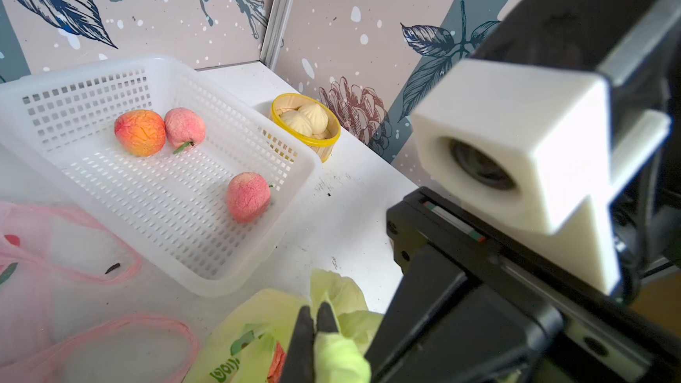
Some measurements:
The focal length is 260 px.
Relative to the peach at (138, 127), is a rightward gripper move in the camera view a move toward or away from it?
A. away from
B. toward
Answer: A
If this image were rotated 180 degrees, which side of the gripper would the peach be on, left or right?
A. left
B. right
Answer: B
